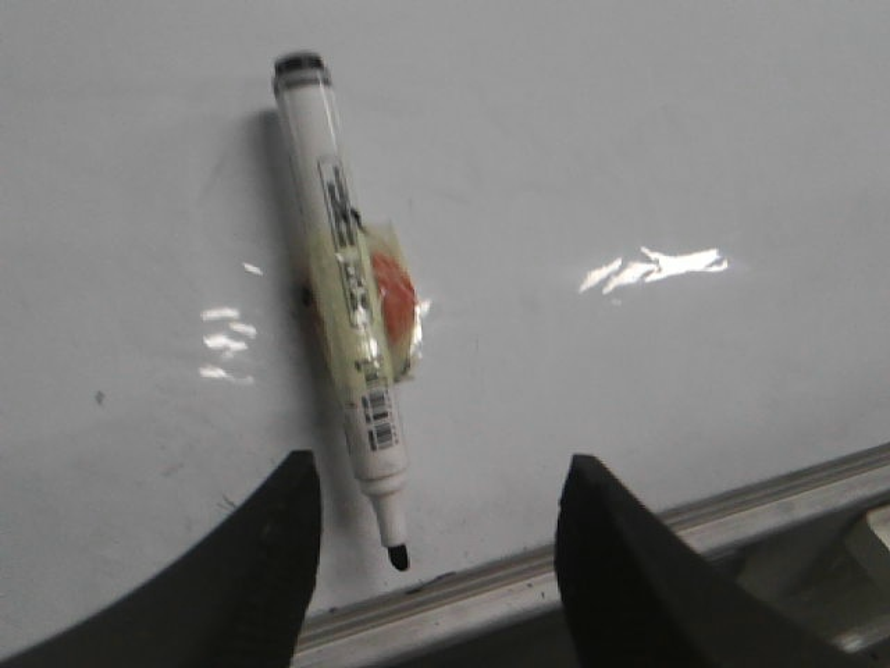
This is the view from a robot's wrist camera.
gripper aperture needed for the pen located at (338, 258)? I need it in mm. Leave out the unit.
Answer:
16
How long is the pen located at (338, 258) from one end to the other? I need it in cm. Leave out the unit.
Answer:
13.8
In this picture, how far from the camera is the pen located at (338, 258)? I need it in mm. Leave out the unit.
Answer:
175
